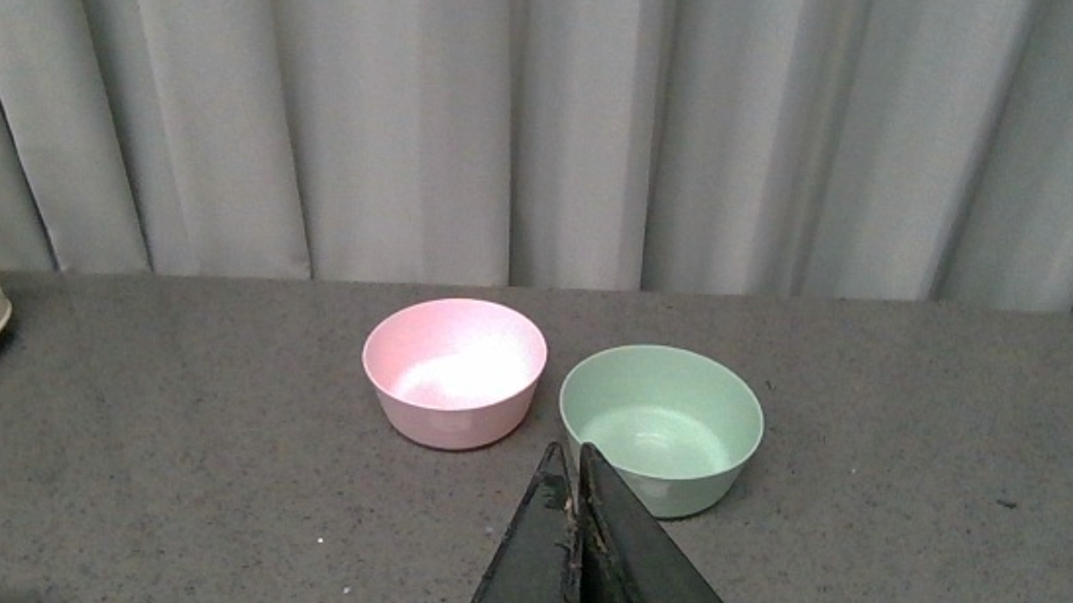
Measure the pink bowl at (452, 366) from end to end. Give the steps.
Real size ~ 11.4 cm
Edges: (368, 374), (539, 374)
Size in the image = 539 - 368 = 171 px
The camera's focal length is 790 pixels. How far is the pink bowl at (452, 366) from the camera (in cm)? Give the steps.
Depth = focal length * real size / size in the image = 790 * 11.4 / 171 = 52.7 cm
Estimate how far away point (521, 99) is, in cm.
61.3
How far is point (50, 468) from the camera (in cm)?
48.9
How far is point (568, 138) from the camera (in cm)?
61.1
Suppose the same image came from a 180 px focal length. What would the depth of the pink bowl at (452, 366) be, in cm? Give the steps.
Depth = focal length * real size / size in the image = 180 * 11.4 / 171 = 12.0 cm
